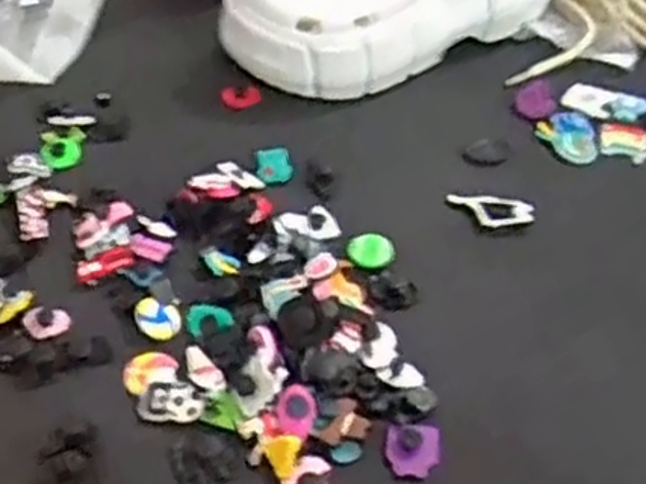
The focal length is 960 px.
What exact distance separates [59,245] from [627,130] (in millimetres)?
371

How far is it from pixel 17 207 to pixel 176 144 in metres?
0.117

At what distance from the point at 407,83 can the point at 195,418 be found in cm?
32.2

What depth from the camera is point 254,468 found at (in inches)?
18.02

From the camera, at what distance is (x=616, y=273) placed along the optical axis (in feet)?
1.931

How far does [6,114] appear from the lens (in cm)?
65.5

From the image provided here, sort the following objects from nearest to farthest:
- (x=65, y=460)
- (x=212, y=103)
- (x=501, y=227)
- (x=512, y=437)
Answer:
(x=65, y=460)
(x=512, y=437)
(x=501, y=227)
(x=212, y=103)

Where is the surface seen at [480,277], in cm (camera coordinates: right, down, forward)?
(9.1, 2.1, 57.8)

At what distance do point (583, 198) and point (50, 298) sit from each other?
1.063 ft

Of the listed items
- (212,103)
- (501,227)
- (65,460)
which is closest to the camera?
(65,460)

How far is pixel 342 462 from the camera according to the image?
18.16 inches

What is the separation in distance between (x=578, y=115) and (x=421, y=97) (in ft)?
0.341

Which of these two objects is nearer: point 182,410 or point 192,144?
point 182,410

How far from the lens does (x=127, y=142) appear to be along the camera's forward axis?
63.4 centimetres

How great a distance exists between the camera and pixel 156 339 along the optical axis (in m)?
0.508

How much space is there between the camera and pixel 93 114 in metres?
0.649

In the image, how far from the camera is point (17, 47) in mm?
678

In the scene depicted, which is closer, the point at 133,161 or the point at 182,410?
the point at 182,410

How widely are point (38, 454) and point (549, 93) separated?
0.416 m

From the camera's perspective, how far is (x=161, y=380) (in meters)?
0.485

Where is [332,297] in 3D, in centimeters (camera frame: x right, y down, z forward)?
(0.4, 2.9, 51.8)

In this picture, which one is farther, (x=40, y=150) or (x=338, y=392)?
(x=40, y=150)

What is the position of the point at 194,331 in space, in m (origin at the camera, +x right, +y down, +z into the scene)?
(-0.069, 0.048, 0.512)
